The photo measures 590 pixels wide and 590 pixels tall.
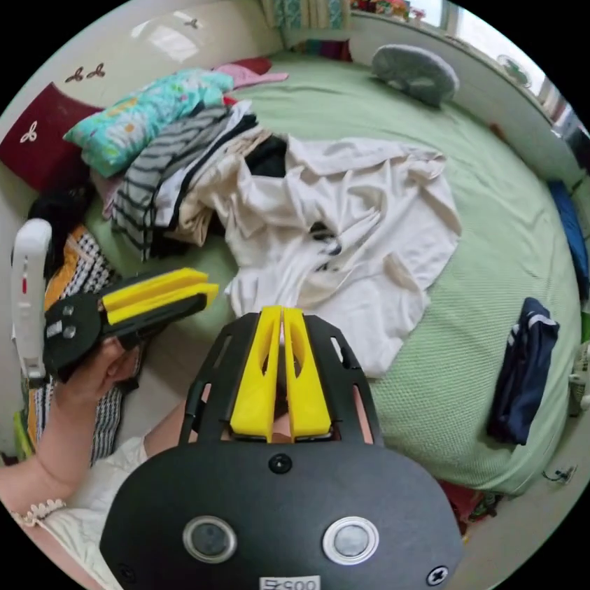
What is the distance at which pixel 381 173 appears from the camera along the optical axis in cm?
36.2

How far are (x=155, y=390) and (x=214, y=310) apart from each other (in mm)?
798

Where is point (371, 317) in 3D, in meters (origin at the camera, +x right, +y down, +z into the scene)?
(0.115, 0.031, 0.275)

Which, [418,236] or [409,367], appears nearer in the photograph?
[409,367]

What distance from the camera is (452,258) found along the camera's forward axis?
1.036ft

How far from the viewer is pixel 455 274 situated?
1.006 ft

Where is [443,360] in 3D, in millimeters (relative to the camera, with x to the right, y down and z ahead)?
(261, 107, 271)

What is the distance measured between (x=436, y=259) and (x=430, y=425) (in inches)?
11.89

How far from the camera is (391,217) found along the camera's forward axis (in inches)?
12.19

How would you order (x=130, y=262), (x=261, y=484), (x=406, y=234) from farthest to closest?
(x=130, y=262)
(x=406, y=234)
(x=261, y=484)

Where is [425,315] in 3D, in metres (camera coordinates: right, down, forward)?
(0.226, 0.030, 0.295)

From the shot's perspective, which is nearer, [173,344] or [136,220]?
[136,220]

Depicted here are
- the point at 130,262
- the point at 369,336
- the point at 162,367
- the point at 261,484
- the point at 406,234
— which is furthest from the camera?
the point at 162,367

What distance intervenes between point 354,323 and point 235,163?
1.047 ft

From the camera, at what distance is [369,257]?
0.296 meters

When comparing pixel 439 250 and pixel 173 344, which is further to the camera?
pixel 173 344

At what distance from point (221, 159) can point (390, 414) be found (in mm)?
544

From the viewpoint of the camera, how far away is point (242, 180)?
0.957 feet

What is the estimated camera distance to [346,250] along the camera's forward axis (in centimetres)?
29.3

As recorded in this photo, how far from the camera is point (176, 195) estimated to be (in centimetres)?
28.5

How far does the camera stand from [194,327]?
0.353 m

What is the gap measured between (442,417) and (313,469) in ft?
1.201

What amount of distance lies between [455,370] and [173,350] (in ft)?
3.325
